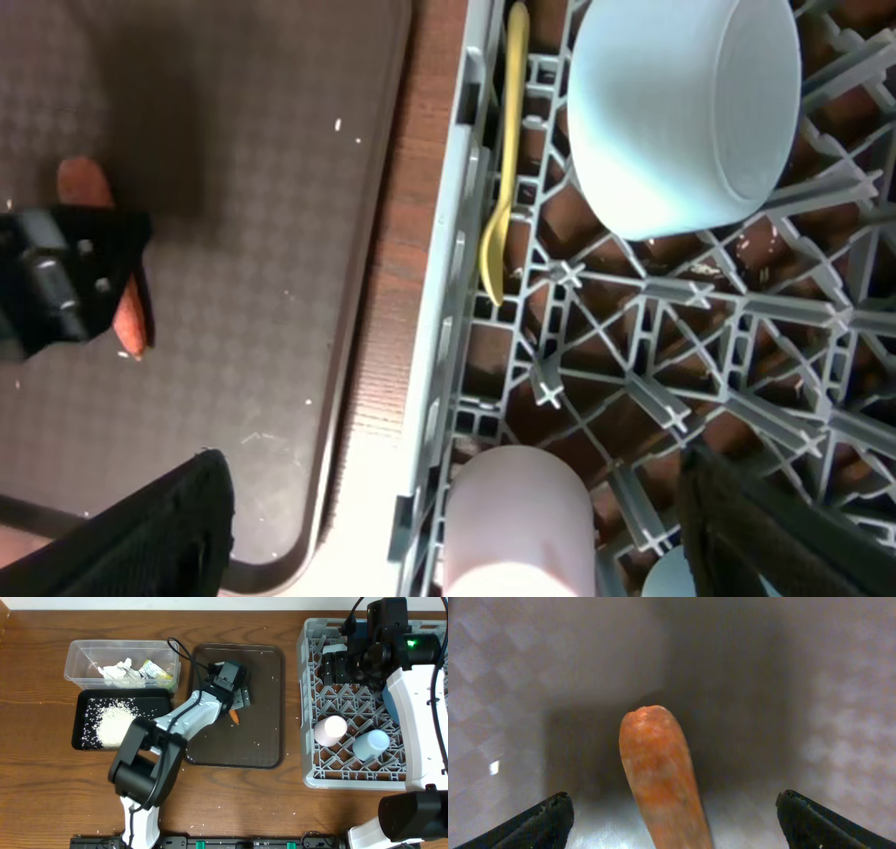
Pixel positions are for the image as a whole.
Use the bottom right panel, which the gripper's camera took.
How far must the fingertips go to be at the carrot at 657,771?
1.5 cm
